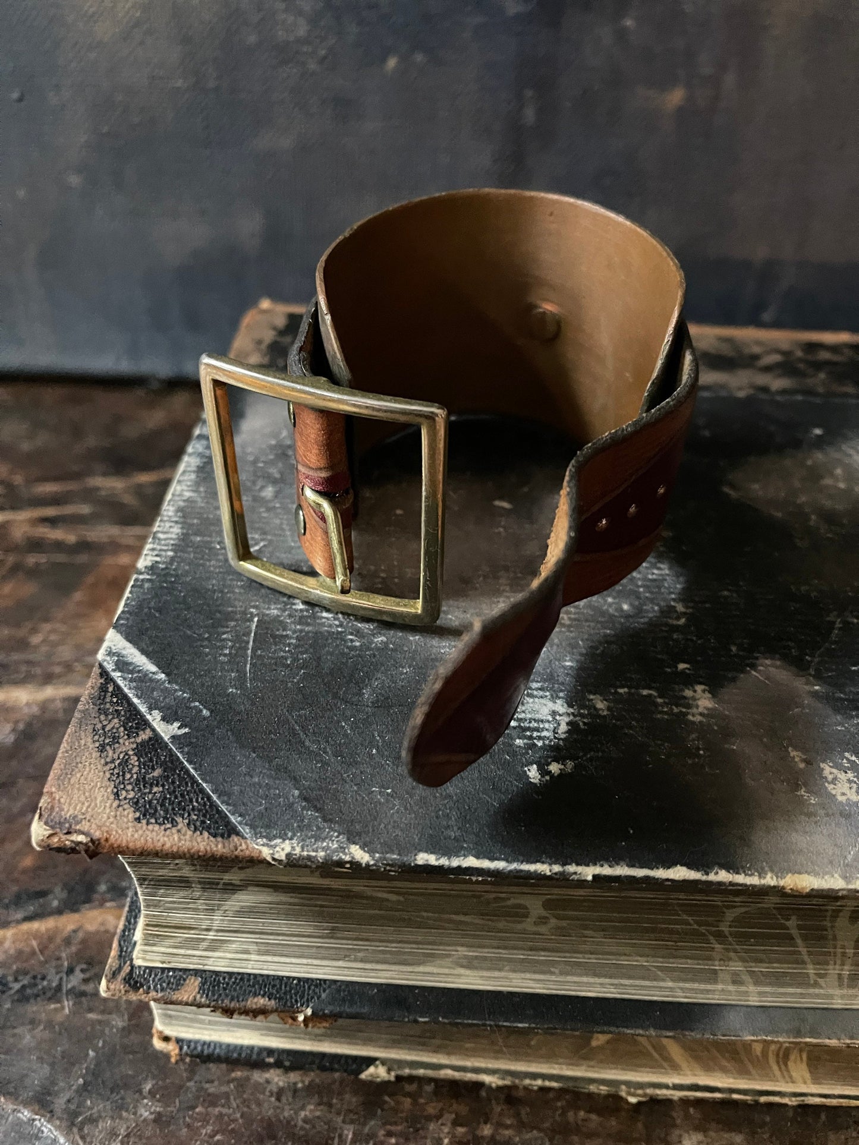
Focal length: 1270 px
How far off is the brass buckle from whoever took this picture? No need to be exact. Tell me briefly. 8in.
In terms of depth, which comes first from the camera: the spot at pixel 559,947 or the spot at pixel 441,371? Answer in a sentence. The nearer one is the spot at pixel 559,947.
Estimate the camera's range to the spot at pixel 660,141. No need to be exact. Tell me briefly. Roughly 11in.
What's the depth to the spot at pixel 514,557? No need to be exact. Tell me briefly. Roughly 9in.
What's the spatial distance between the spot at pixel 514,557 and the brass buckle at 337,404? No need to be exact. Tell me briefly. Somewhere around 2in.
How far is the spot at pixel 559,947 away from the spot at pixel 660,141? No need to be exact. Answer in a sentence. The distance is about 7in.
